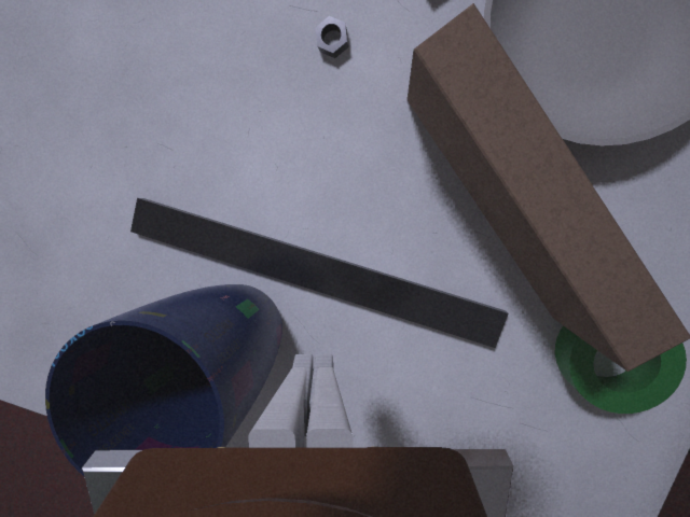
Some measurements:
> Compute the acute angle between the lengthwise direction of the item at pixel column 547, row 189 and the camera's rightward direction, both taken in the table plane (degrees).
55°
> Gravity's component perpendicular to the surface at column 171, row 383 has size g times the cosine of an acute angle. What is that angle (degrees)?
84°
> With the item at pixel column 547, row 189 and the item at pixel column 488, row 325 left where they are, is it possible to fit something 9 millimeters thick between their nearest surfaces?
yep
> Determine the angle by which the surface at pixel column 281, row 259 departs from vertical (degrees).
90°
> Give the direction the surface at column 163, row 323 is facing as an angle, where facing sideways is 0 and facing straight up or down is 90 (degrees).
1°
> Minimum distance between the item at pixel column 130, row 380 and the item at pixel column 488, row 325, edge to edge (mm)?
10 millimeters
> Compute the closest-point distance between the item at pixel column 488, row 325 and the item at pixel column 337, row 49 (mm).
106 millimeters
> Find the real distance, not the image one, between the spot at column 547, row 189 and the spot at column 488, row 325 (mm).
99 millimeters
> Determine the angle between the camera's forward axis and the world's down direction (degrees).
11°
